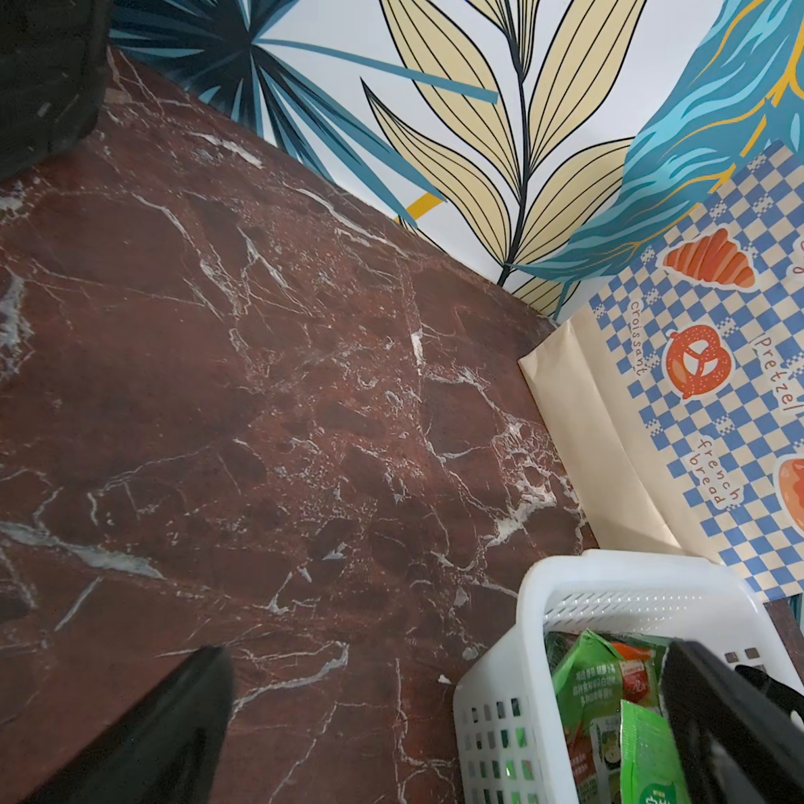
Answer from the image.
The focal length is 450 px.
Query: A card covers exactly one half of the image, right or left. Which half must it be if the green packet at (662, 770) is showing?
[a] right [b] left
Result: b
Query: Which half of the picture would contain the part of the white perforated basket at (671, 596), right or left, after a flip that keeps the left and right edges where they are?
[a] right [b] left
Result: a
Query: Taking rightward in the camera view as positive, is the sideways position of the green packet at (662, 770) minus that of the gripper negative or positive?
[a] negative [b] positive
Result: b
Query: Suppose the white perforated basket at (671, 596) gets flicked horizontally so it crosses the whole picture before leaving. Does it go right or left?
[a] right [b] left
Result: b
